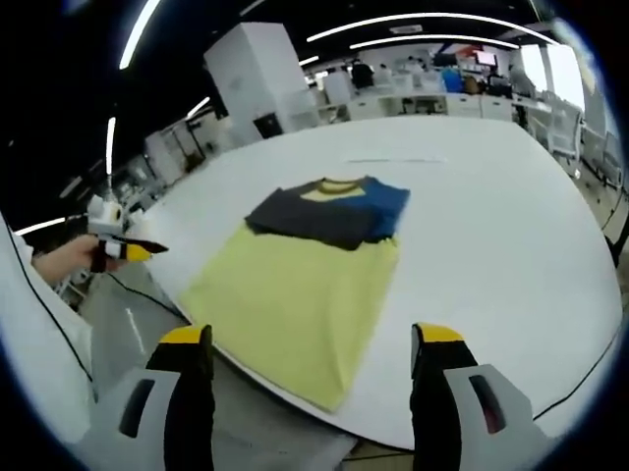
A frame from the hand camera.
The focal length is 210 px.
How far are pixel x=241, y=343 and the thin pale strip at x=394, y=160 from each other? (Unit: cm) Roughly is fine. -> About 55 cm apart.
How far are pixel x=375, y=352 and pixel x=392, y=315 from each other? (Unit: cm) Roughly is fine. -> About 5 cm apart.
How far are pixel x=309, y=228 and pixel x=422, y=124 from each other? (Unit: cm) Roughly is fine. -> About 74 cm apart.
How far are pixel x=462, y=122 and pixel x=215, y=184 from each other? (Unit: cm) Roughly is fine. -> About 120 cm apart.
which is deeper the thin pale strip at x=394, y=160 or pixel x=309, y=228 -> The thin pale strip at x=394, y=160 is more distant.
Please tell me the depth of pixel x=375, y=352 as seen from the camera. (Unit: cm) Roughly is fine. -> About 19 cm.
